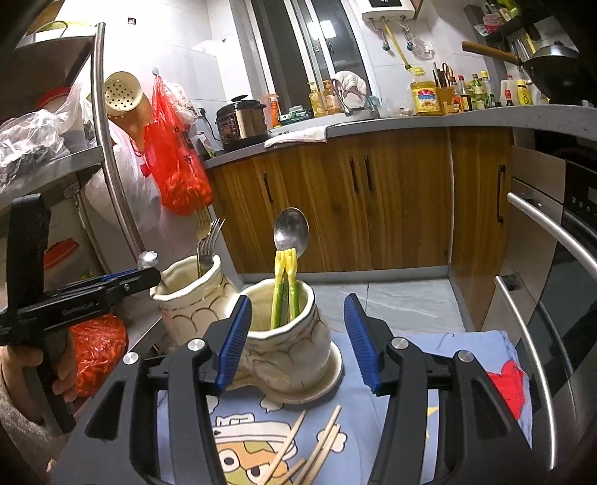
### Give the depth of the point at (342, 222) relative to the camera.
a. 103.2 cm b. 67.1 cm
a

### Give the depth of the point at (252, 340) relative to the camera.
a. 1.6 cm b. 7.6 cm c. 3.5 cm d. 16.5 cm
d

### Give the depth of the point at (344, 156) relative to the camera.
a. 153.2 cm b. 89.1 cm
b

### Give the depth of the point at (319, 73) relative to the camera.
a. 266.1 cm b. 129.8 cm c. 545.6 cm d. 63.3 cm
b

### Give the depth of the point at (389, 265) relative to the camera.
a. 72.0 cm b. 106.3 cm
b

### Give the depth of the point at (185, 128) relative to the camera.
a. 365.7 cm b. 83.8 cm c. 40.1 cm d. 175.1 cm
b

